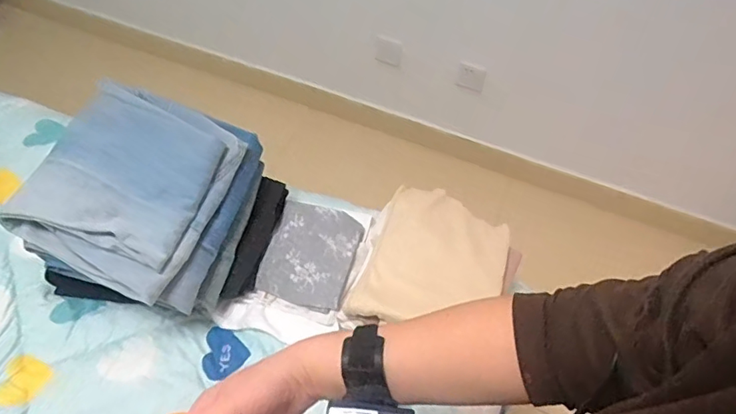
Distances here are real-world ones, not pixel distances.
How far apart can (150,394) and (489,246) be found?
2.015 ft

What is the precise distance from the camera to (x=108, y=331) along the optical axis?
0.862 m

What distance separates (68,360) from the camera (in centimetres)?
82.7

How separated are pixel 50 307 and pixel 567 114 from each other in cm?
143.0

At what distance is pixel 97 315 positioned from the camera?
34.54 inches

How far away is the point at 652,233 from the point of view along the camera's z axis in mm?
1596

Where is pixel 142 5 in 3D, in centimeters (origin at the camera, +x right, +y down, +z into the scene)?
(-80.4, -71.7, 182.2)

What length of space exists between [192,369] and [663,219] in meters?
1.435

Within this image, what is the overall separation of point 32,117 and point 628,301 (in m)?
1.164

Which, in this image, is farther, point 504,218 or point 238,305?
point 504,218

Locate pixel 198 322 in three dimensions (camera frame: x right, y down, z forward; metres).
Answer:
(-0.293, 0.200, 0.887)

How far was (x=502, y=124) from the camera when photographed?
5.488ft

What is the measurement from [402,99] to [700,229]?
3.286 ft

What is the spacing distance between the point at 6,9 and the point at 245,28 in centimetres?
98.9

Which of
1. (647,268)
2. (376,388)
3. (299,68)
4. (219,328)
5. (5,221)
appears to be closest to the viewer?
(376,388)

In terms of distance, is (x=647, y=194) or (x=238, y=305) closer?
(x=238, y=305)

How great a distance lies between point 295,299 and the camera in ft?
2.861

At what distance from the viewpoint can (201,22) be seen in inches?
70.66

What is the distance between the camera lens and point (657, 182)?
154.3 centimetres

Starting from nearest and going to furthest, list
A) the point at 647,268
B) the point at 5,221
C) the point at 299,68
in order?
the point at 5,221
the point at 647,268
the point at 299,68

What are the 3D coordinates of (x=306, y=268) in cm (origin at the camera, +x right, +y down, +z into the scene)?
(-10.6, 10.6, 88.4)

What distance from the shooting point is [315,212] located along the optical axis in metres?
0.937
